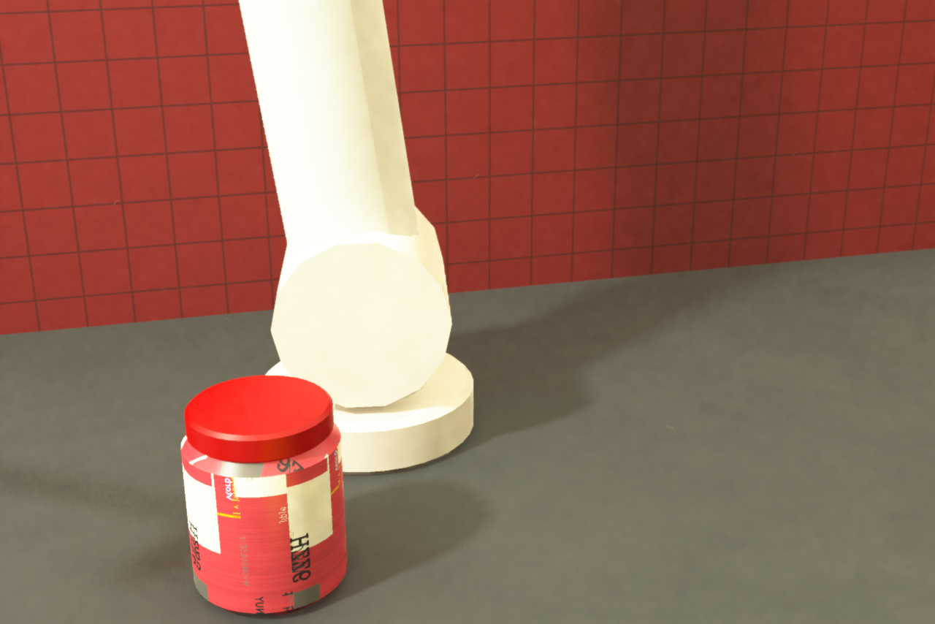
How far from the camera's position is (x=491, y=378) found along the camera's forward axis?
2.971ft

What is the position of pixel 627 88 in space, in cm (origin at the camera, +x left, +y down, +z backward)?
(-13.1, -18.4, -104.0)

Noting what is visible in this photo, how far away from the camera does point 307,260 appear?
2.396 ft

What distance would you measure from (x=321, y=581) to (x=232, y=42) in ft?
1.545

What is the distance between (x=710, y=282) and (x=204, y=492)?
59.1cm

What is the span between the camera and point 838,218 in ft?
3.714

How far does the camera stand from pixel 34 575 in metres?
0.674

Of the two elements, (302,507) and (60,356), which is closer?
(302,507)

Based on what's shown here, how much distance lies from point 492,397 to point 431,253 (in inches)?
5.49

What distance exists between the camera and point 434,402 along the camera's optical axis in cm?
78.8

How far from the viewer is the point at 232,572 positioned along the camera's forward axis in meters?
0.624

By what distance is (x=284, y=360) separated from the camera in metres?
0.752

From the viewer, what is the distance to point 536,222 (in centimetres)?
106.3

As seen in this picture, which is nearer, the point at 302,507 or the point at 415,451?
the point at 302,507

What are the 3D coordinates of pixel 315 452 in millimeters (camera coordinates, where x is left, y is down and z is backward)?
(74, 69, -618)

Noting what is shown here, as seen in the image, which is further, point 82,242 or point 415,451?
point 82,242

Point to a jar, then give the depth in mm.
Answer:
[264,495], 606 mm

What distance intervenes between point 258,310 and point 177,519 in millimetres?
328
